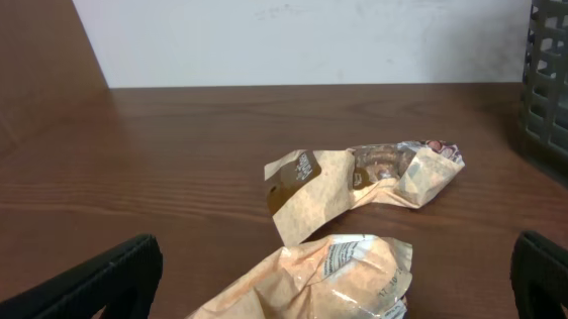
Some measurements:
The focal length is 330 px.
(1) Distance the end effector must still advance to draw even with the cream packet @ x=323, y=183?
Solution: Around 18.1cm to go.
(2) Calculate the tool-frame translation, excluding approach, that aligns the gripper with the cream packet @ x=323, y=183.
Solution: It's 0.8cm to the right and 9.7cm down.
